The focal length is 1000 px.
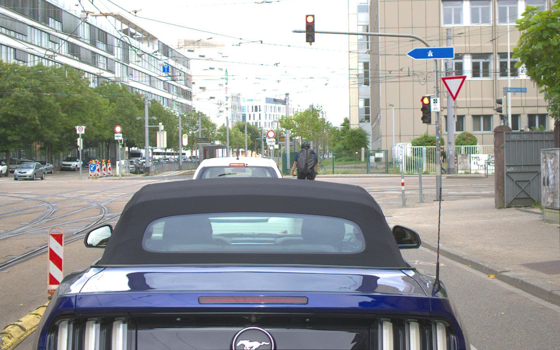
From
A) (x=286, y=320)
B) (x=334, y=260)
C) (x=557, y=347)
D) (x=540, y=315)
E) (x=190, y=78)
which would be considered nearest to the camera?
(x=286, y=320)

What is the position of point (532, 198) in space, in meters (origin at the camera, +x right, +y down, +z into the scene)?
(5.98, 0.64, 23.49)

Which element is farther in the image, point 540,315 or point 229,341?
point 540,315

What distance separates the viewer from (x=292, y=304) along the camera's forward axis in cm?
372

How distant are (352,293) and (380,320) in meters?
0.30

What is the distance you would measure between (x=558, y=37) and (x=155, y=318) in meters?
23.9

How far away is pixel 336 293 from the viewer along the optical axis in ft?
12.9

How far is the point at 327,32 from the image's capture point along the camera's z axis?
29613 millimetres

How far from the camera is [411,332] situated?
3.65 meters

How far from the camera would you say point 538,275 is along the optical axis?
12.2 meters

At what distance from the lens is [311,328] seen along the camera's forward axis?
3541 mm

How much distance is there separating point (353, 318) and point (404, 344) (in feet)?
0.84

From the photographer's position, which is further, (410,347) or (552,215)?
(552,215)

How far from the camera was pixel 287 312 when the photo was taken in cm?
356

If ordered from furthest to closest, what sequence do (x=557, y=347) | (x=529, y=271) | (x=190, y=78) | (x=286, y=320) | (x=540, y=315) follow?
(x=190, y=78), (x=529, y=271), (x=540, y=315), (x=557, y=347), (x=286, y=320)

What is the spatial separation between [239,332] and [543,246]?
12.5m

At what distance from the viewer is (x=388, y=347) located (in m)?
3.63

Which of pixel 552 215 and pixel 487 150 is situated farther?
pixel 487 150

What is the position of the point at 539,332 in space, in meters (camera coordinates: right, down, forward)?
(2.29, 1.41, 8.79)

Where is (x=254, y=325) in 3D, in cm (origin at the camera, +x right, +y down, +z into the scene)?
(-8, 55, 358)

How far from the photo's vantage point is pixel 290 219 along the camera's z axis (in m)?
4.58

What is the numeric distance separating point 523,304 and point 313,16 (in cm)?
1969

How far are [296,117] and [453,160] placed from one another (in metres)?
14.6
